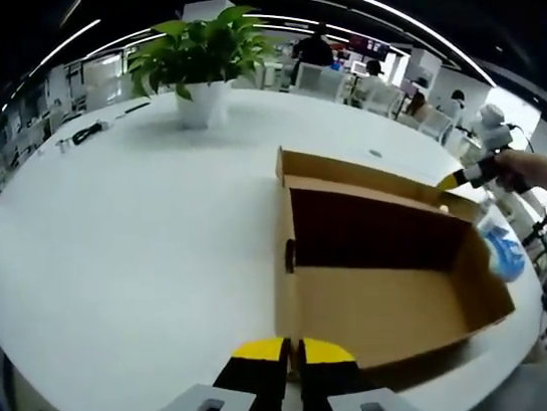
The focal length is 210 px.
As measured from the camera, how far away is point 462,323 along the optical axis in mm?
166

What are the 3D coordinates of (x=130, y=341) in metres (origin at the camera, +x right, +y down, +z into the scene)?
(-0.151, 0.127, 0.146)

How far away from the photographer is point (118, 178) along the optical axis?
1.109 feet

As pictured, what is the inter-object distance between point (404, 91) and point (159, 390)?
3930 mm

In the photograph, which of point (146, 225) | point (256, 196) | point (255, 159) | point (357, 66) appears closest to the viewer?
point (146, 225)

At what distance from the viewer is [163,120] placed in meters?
0.57

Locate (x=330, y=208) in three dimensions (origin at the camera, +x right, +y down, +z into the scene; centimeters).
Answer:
(5.4, 0.2, 19.7)

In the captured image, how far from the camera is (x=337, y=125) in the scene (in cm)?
66.1

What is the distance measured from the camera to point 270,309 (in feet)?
0.65

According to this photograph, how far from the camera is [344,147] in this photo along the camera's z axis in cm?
52.0

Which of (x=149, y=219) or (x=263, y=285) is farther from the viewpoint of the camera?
(x=149, y=219)

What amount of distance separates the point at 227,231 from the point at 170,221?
3.36 inches

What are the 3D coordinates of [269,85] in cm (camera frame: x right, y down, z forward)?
(-11.8, -212.1, 332.0)

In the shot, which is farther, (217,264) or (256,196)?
(256,196)

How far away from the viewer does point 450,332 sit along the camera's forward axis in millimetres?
162

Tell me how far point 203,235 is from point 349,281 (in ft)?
0.61

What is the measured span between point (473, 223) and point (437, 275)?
0.10 m

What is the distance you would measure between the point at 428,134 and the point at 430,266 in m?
3.01

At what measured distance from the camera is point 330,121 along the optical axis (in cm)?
68.5

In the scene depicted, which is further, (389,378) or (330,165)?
(330,165)

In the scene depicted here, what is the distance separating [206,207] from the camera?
0.30 meters

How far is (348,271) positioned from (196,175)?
0.29 m

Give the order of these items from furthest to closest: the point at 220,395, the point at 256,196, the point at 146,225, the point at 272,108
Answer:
the point at 272,108 > the point at 256,196 > the point at 146,225 > the point at 220,395
